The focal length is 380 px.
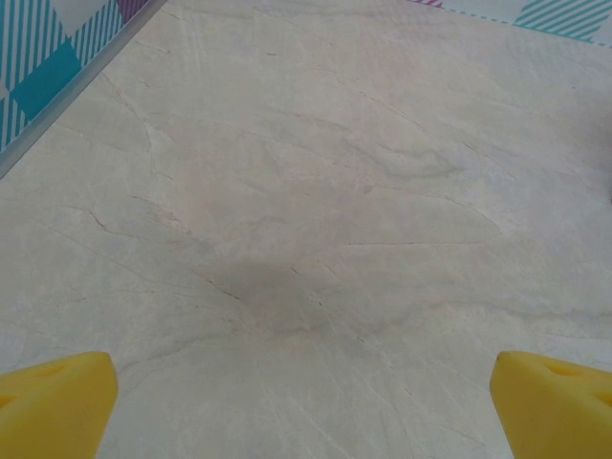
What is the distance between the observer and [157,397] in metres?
0.20

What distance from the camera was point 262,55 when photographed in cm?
36.1

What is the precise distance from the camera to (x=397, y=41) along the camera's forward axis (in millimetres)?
387

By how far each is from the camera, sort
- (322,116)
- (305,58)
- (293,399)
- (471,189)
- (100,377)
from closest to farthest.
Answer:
1. (100,377)
2. (293,399)
3. (471,189)
4. (322,116)
5. (305,58)

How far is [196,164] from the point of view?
0.29m

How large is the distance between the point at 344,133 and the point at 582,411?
274 mm

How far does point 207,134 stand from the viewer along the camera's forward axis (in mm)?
304

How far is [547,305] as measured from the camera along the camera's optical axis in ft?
0.81

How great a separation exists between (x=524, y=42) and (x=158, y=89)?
0.38 m

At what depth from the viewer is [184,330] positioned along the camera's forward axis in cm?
22.4

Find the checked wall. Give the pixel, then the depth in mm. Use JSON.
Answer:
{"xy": [38, 68], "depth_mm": 351}

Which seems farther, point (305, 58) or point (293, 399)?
point (305, 58)

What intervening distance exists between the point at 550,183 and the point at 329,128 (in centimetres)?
18.5

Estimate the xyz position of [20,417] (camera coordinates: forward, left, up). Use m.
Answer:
(0.064, 0.048, -0.032)

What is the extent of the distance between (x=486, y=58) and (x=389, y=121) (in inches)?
5.96

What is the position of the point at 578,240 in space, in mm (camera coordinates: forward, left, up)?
(276, -206, -7)

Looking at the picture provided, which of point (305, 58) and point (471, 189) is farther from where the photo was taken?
point (305, 58)

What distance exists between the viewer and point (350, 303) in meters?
0.24
